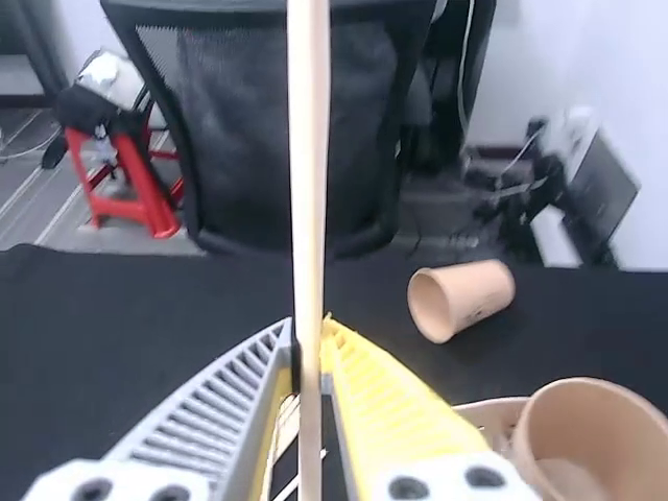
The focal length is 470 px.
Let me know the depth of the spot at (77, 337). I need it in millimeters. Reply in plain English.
The camera is separated from the spot at (77, 337) by 512 millimeters.
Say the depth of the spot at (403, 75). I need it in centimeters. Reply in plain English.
From the viewpoint of this photo, the spot at (403, 75) is 75.6 centimeters away.
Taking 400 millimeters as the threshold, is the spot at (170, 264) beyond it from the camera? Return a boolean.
true
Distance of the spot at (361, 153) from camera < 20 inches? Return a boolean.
false
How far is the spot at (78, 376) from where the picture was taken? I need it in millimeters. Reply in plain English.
Along the camera's viewing axis, the spot at (78, 376) is 479 millimeters out.
